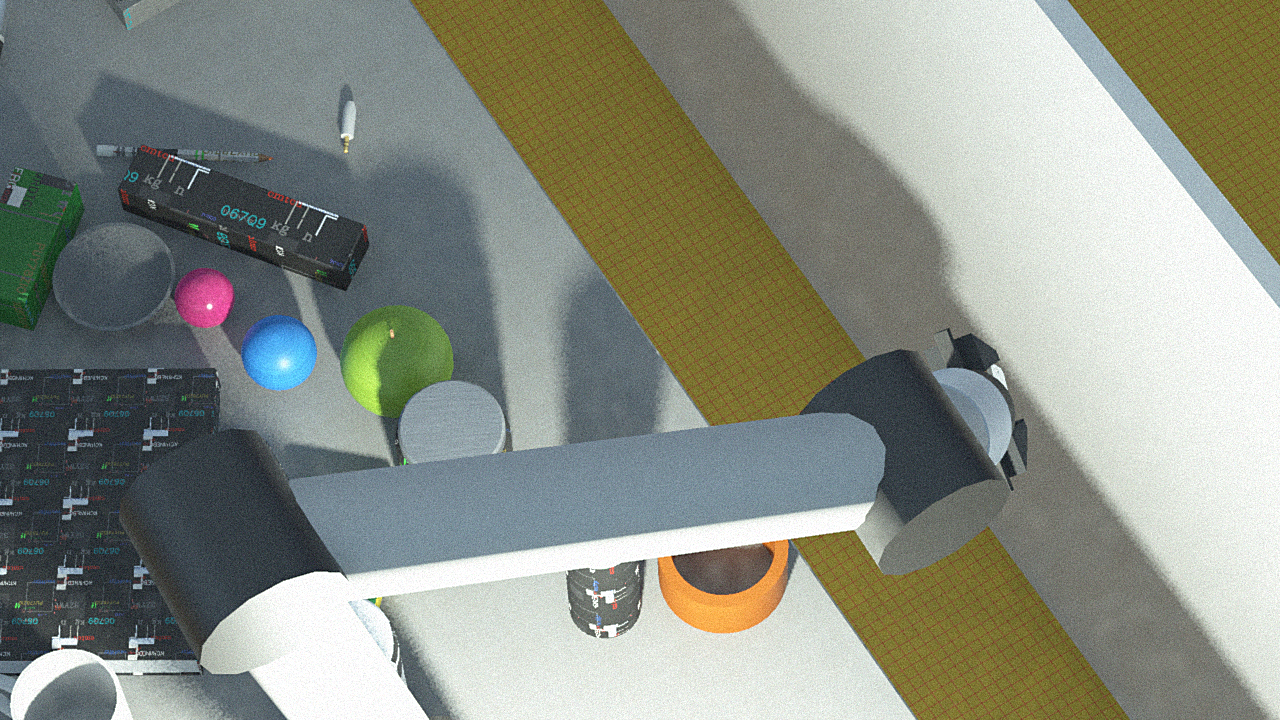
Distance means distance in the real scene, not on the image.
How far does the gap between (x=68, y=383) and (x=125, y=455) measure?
0.250 feet

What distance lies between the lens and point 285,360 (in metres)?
2.906

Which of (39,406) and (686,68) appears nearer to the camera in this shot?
(39,406)

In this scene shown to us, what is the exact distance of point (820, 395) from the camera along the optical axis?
236.5 cm

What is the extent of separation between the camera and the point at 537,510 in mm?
2236

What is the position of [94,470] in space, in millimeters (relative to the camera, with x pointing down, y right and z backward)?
(82, -403, -2891)

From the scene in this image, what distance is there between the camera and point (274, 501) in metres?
2.163

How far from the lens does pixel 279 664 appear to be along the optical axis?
7.426 ft

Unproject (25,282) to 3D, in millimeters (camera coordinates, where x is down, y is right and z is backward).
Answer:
(-58, -463, -2947)

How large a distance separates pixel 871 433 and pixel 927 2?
2.467 ft

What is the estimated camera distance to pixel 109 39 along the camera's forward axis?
10.158 ft

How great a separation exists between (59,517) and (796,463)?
767 millimetres

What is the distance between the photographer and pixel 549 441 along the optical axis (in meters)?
2.926

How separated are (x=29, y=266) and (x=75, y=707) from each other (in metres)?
0.348

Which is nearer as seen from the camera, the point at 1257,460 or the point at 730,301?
the point at 1257,460

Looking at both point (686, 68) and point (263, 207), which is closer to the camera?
point (263, 207)

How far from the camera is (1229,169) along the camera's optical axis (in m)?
3.736
